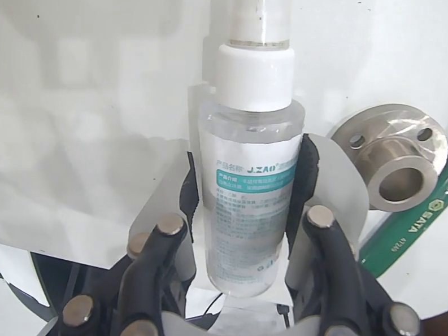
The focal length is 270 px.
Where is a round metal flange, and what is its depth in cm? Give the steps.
Location: (396, 147)
Edge pixels: (372, 107), (425, 198)
Size in pixels = √((425 − 372)² + (198 − 107)²) = 105 px
True size ≈ 4.7 cm
Distance from the camera = focal length × true size / size in pixels = 270 × 4.7 / 105 = 12.1 cm
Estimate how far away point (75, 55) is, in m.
0.11
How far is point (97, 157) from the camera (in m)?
0.14
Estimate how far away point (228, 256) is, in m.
0.11
